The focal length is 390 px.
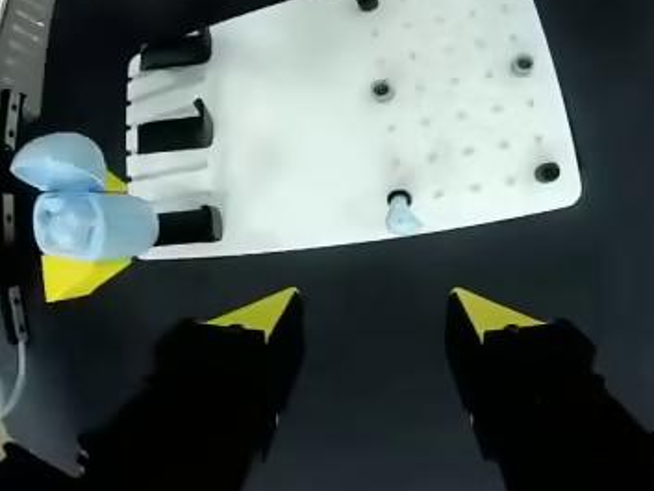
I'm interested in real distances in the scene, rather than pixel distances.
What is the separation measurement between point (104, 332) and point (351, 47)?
304 mm

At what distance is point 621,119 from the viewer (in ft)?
0.555

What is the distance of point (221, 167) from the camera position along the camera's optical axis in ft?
0.799

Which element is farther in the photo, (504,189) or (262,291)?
(262,291)

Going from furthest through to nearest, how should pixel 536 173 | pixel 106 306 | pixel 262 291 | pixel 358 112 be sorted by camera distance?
pixel 106 306
pixel 262 291
pixel 358 112
pixel 536 173

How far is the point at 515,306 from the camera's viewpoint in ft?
0.658

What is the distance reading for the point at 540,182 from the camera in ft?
0.614

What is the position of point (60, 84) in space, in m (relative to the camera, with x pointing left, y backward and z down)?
(0.282, -0.310, -0.140)

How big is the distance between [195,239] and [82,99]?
0.689ft

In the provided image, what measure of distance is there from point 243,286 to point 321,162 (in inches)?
3.73

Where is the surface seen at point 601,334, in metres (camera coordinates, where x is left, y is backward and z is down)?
(-0.154, -0.186, 0.062)

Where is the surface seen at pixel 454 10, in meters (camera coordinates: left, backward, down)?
(-0.072, -0.189, -0.136)

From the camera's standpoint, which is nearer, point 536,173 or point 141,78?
point 536,173

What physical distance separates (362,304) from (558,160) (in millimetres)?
138

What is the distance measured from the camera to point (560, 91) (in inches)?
6.99

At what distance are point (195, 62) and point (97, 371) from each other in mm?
288

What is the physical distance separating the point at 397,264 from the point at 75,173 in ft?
0.550

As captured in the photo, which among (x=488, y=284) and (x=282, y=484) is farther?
(x=282, y=484)

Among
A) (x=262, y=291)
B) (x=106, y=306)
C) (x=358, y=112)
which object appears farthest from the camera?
(x=106, y=306)

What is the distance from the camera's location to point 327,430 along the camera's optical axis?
0.245 metres

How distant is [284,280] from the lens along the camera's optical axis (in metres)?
0.241

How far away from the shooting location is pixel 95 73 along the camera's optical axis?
0.289 meters

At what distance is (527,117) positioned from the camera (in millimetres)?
185
